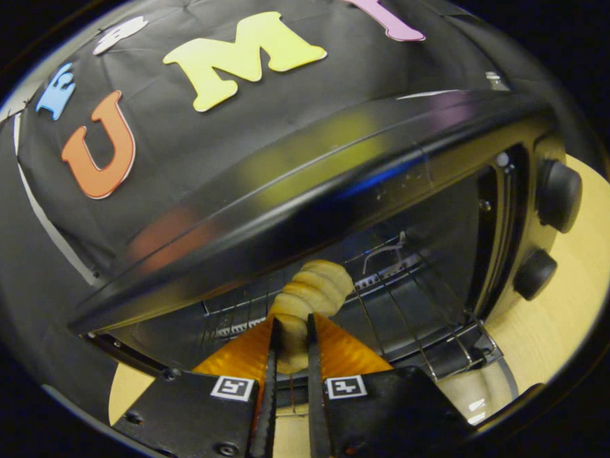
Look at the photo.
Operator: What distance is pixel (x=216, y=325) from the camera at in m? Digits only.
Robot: 0.211
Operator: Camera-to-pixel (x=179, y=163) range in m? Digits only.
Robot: 0.416
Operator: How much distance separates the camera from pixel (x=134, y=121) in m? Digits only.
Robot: 0.364
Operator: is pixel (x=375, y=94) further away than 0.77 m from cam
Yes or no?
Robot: no
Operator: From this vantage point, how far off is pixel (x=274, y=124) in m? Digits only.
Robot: 0.405
